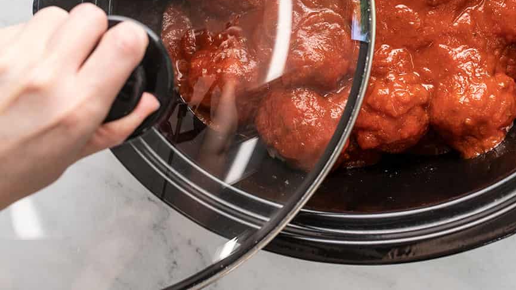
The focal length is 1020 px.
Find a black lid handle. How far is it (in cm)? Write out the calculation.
Position in the image: (145, 81)
Endpoints: (138, 135), (151, 29)
Size in pixels = √((151 - 138)² + (135 - 29)²) = 107 px
Real size ≈ 4.6 cm
Distance = focal length · real size / size in pixels = 1020 · 4.6 / 107 = 43.9 cm
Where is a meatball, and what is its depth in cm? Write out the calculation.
Position in the image: (392, 104)
Endpoints: (386, 151), (399, 49)
Size in pixels = √((399 - 386)² + (151 - 49)²) = 103 px
Real size ≈ 6.0 cm
Distance = focal length · real size / size in pixels = 1020 · 6.0 / 103 = 59.4 cm
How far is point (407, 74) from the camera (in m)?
0.605
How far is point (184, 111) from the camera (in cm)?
50.1
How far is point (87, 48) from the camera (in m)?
0.425
